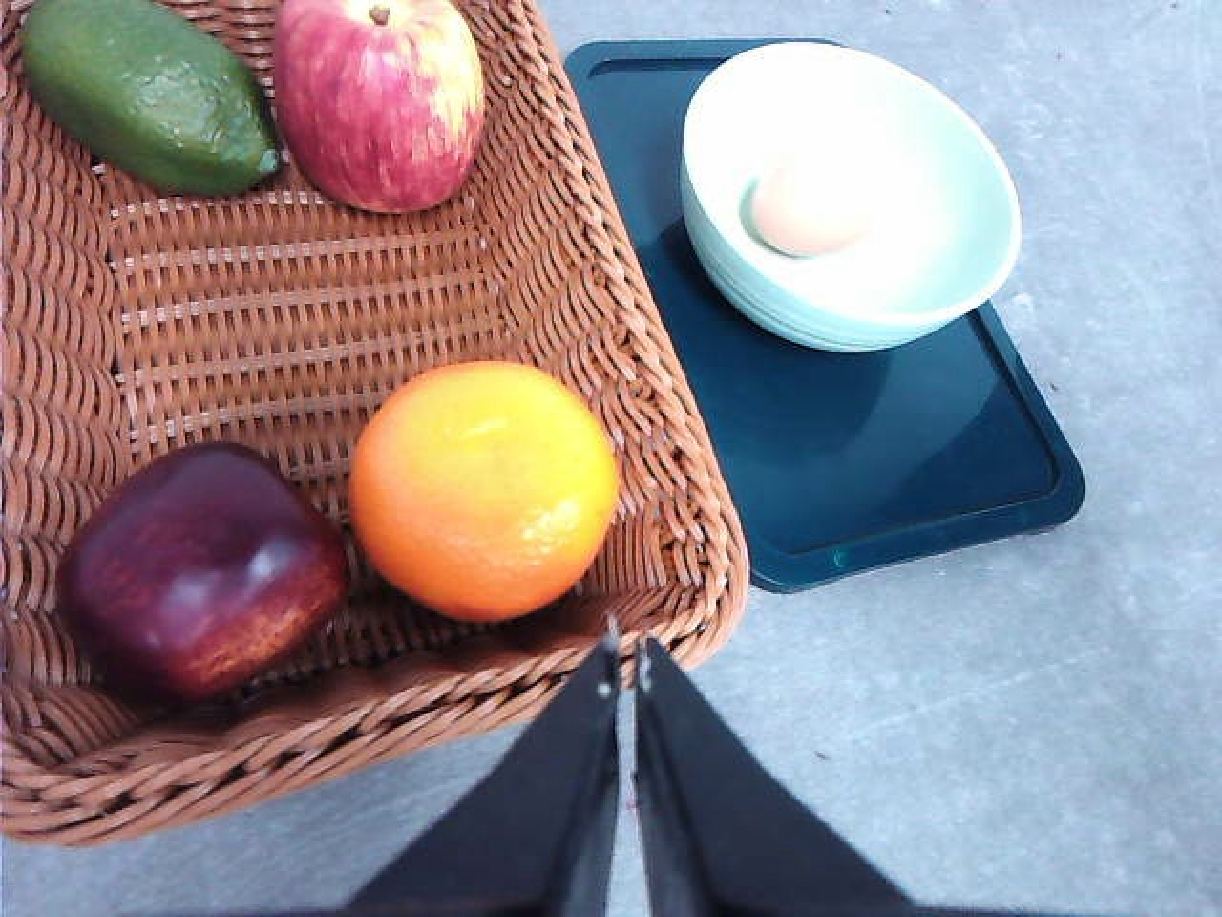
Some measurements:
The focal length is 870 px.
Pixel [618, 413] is 4.7 cm above the tabletop.
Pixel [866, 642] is 0.0 cm above the tabletop.
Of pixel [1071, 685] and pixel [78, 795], pixel [78, 795] is higher.
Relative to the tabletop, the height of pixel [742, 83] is 5.1 cm.
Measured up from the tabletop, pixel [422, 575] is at 5.6 cm.
